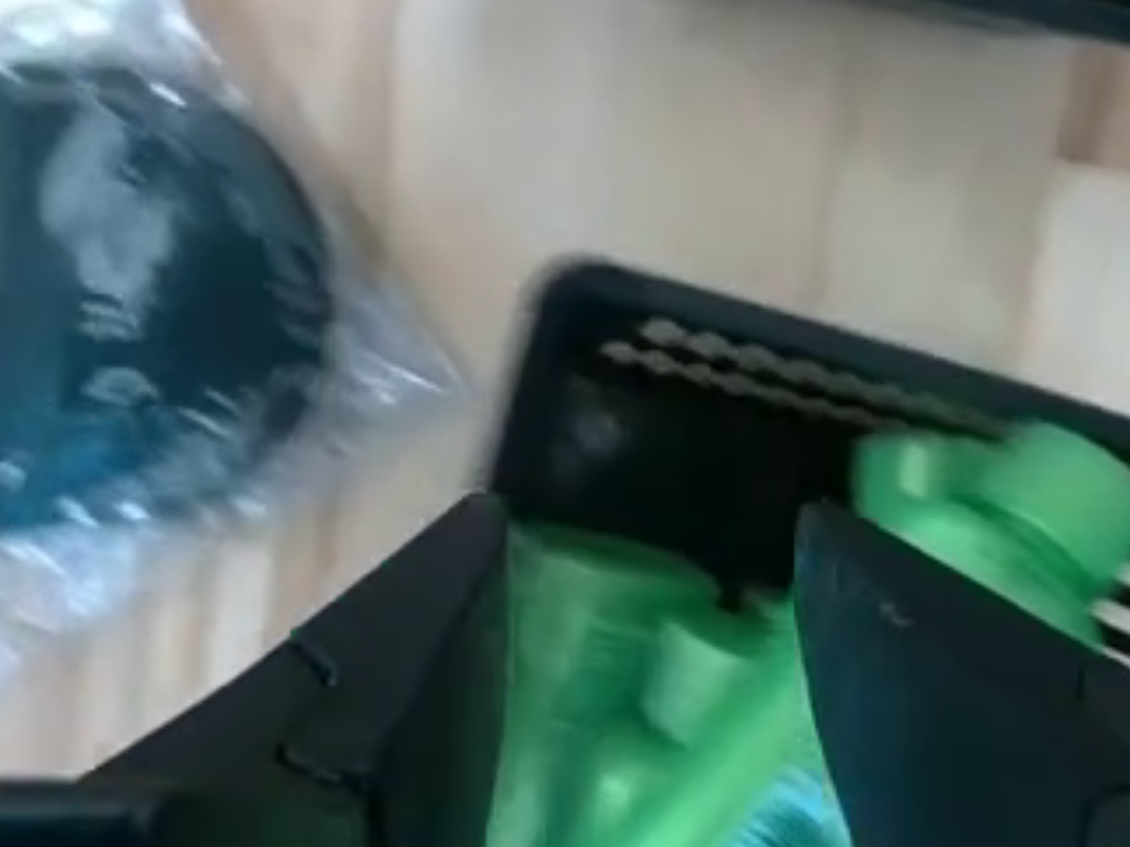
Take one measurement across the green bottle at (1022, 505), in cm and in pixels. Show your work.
Physical span: about 3.5 cm
Opposite edges: (896, 434), (1126, 565)
Apparent span = sqrt((1126 - 896)^2 + (565 - 434)^2) = 265 px
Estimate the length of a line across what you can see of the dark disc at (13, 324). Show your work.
Physical span: about 7.4 cm
Opposite edges: (13, 71), (13, 530)
Apparent span = 530 - 71 = 459 px
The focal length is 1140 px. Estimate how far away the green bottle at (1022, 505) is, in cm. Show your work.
Distance = focal length * physical span / apparent span = 1140 * 3.5 / 265 = 15.1 cm
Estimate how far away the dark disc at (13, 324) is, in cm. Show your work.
Distance = focal length * physical span / apparent span = 1140 * 7.4 / 459 = 18.4 cm
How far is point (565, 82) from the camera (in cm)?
19.7
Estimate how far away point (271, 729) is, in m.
0.064
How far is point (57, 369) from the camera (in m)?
0.181
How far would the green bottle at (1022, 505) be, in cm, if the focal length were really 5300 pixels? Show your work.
Distance = focal length * physical span / apparent span = 5300 * 3.5 / 265 = 70.0 cm
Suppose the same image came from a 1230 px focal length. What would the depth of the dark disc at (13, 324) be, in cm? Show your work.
Distance = focal length * physical span / apparent span = 1230 * 7.4 / 459 = 19.8 cm
